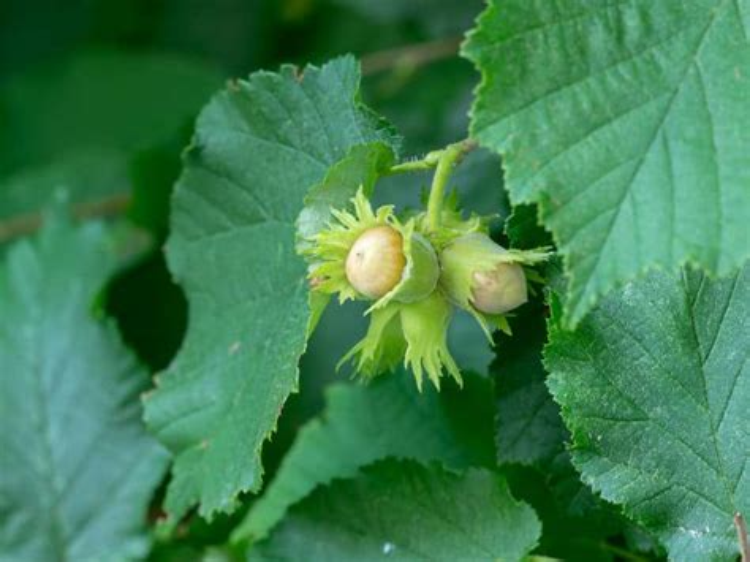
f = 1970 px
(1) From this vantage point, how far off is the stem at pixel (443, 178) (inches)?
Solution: about 18.1 inches
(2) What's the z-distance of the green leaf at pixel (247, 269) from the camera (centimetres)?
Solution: about 53.7 centimetres
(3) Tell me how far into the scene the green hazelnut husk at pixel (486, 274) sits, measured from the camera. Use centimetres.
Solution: about 44.9 centimetres
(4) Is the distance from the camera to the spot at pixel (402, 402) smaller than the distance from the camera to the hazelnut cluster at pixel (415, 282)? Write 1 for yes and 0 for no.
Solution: 0
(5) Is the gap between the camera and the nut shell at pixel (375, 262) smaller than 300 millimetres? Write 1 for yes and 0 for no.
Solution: 0
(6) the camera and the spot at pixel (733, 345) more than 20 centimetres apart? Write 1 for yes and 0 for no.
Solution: 1
